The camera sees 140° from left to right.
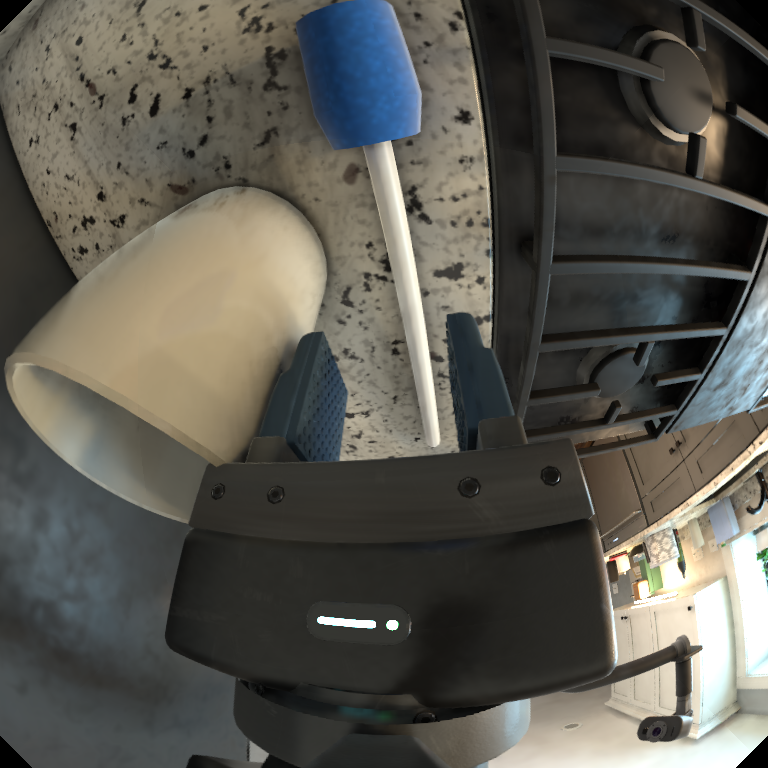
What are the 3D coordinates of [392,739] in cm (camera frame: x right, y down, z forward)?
(0.1, 4.6, 2.1)

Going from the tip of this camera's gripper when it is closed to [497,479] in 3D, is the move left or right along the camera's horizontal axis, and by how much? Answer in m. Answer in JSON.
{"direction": "right", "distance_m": 0.020}

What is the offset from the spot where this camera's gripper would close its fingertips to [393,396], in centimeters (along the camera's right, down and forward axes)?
(0.6, 2.3, 17.2)

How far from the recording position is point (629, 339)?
194mm

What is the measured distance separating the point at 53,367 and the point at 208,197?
134 mm

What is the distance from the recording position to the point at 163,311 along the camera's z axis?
7.5cm

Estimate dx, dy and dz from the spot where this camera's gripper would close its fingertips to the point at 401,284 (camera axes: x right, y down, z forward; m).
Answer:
(0.007, -0.049, 0.052)

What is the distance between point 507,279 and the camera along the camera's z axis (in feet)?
0.664

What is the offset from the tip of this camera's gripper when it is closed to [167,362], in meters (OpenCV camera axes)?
(-0.060, 0.005, -0.062)

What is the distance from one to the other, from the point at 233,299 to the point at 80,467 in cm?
13.4

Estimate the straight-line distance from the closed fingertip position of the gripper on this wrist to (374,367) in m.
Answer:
0.144

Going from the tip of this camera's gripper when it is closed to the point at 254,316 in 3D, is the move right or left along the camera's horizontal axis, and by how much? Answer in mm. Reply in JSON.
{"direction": "left", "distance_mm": 50}

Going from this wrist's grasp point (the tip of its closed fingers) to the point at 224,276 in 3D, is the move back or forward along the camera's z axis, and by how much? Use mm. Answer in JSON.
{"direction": "back", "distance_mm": 32}

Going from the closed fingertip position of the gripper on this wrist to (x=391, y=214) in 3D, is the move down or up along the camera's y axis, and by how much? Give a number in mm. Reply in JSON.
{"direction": "up", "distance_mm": 77}

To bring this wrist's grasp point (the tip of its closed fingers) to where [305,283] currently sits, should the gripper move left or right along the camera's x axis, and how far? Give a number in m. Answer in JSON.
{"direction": "left", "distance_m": 0.043}

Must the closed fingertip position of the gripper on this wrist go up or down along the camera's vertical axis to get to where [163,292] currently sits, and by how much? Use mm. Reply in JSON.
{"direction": "up", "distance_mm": 17}

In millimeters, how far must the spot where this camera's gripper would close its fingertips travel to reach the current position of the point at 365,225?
102

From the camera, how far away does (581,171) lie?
0.374 feet

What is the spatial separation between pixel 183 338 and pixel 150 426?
12.7 centimetres

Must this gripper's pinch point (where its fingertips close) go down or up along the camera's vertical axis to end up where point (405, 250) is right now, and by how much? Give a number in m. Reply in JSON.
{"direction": "up", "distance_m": 0.064}
